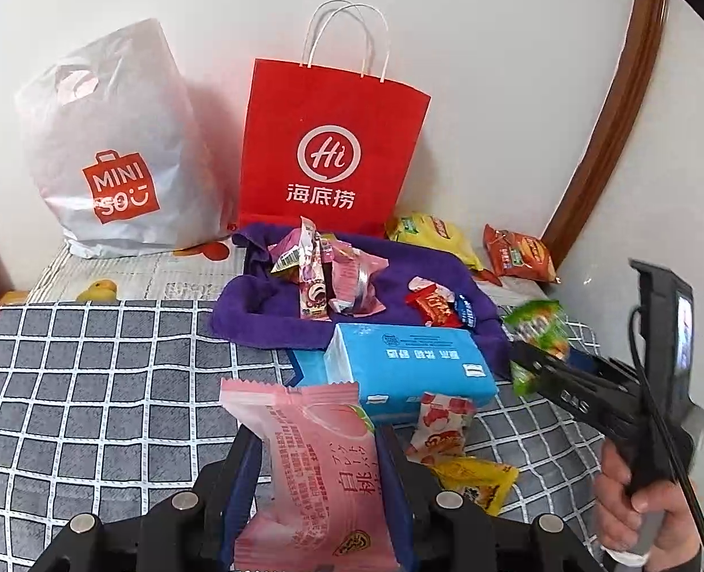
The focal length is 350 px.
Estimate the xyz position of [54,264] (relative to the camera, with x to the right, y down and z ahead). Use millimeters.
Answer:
(-418, -52, 369)

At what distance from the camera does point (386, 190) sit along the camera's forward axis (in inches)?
19.65

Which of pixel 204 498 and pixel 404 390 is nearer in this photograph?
pixel 204 498

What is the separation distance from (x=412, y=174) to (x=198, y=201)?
0.37m

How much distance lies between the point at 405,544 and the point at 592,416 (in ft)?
0.56

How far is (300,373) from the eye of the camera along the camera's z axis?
0.34m

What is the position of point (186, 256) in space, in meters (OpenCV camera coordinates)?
(-0.225, -0.046, 0.446)

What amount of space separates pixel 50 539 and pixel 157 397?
0.16 metres

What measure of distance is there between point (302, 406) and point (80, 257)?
47.5cm

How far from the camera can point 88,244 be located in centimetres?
39.3

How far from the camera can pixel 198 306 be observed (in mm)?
363

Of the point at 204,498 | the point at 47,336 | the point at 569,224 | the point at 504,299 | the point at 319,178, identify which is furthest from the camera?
the point at 569,224

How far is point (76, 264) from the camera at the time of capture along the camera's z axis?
0.38 metres

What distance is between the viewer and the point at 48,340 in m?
0.26

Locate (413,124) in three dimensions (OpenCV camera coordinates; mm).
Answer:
(87, -222, 439)

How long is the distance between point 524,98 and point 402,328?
52.7 centimetres

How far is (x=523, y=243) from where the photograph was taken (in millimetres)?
697

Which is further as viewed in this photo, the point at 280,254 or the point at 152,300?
the point at 280,254

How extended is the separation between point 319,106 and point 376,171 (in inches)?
4.88

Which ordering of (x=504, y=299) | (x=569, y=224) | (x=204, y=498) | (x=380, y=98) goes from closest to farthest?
(x=204, y=498) < (x=380, y=98) < (x=504, y=299) < (x=569, y=224)

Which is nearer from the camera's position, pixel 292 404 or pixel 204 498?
pixel 204 498

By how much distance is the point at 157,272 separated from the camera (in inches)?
15.99

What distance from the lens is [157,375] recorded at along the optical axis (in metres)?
0.28
